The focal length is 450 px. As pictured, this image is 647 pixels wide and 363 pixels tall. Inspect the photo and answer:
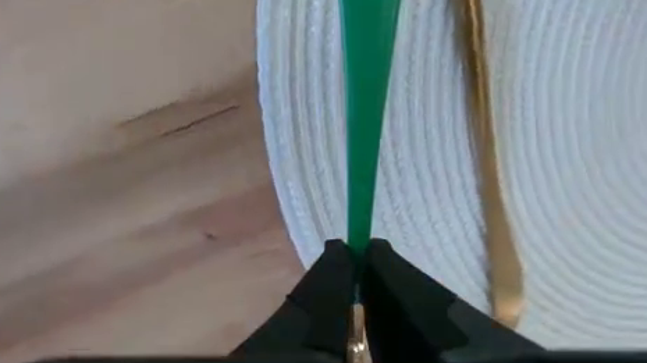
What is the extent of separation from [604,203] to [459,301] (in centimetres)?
14.9

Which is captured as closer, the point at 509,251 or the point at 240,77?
the point at 240,77

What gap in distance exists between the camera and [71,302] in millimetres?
145

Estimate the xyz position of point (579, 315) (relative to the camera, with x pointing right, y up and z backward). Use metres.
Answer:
(0.114, -0.060, -0.202)

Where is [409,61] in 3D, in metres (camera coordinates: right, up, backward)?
(0.028, 0.039, -0.150)

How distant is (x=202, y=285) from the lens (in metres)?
0.15

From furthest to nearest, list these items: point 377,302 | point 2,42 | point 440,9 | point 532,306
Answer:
point 532,306 > point 440,9 > point 2,42 > point 377,302

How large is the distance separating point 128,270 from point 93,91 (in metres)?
0.06

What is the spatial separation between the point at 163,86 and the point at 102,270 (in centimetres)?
6.3

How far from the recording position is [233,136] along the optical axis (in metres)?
0.14

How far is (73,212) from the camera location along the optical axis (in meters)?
0.14

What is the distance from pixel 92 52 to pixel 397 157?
101 mm

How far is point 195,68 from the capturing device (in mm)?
135

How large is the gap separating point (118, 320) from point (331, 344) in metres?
0.12

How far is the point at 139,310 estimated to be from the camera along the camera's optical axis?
0.15 meters

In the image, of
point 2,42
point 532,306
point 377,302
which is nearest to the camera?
point 377,302

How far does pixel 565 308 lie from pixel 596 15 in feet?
0.39

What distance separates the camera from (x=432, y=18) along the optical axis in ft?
0.49

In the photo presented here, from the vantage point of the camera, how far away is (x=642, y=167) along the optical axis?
0.19 meters

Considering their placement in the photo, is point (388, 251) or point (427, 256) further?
point (427, 256)

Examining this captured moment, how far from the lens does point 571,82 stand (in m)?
0.17

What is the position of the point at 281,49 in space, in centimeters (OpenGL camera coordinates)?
(-1.3, 4.1, -13.9)

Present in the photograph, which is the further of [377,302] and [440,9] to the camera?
[440,9]
